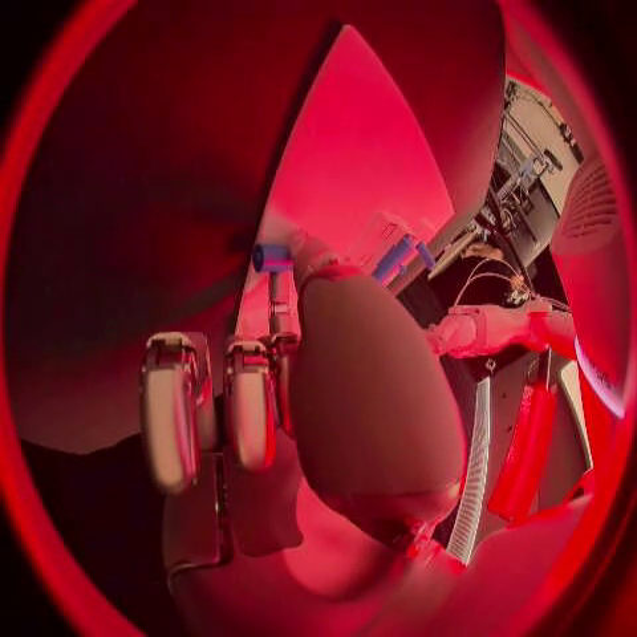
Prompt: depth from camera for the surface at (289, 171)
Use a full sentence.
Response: In this image, the depth of the surface at (289, 171) is roughly 8.2 centimeters.

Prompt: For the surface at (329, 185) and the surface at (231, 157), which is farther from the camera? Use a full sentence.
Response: Between the surface at (329, 185) and the surface at (231, 157), the object deeper in the scene is the surface at (329, 185).

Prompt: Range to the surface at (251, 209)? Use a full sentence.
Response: The surface at (251, 209) appears at a camera distance of 9.0 centimeters.

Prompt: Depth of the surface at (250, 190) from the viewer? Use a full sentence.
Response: In this image, the depth of the surface at (250, 190) is roughly 8.1 centimeters.

